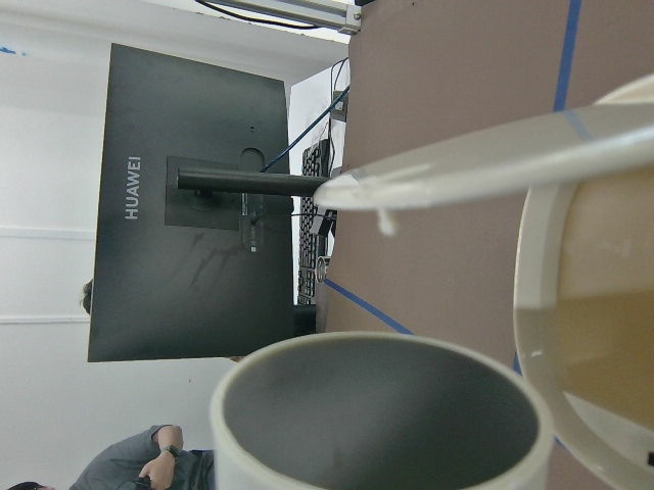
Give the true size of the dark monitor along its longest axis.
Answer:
A ruler laid along the dark monitor would read about 0.527 m.
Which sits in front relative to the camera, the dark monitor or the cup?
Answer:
Comparing the dark monitor and the cup, the smaller distance from the camera belongs to the cup.
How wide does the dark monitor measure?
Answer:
Side to side, the width of the dark monitor is about 0.308 m.
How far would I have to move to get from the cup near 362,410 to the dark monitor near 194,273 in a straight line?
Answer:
The distance of the cup near 362,410 from the dark monitor near 194,273 is about 0.651 m.
